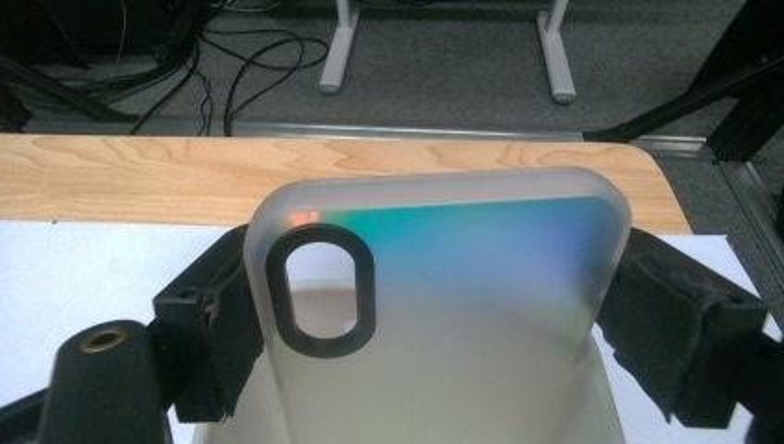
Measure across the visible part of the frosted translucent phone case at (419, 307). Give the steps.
Physical size ≈ 6.7 cm
Opposite edges: (260, 310), (600, 304)
Size in the image = √((600 - 260)² + (310 - 304)²) = 340 px
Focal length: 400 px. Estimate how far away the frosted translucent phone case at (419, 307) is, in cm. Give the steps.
Depth = focal length · physical size / size in the image = 400 · 6.7 / 340 = 7.9 cm
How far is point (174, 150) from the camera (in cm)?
30.7
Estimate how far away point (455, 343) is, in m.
0.083
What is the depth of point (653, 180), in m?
0.286
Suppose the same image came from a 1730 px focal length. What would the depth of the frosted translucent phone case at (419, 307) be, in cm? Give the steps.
Depth = focal length · physical size / size in the image = 1730 · 6.7 / 340 = 34.1 cm
